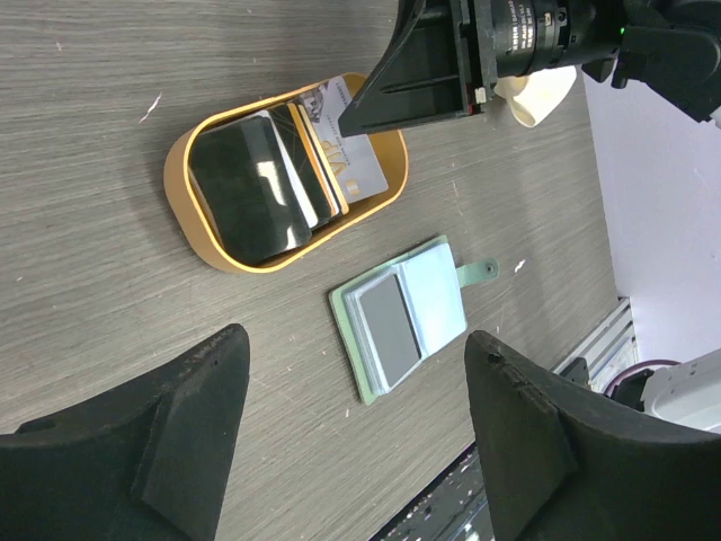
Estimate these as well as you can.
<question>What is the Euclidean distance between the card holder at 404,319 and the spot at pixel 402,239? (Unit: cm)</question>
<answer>That's roughly 8 cm.</answer>
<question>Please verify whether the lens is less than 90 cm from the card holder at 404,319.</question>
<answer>yes</answer>
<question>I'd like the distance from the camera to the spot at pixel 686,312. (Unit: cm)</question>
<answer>77 cm.</answer>
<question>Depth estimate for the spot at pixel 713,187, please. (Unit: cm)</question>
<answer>That's 68 cm.</answer>
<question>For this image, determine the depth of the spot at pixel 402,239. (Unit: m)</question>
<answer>0.46 m or so.</answer>
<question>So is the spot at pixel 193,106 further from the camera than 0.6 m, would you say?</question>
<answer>no</answer>
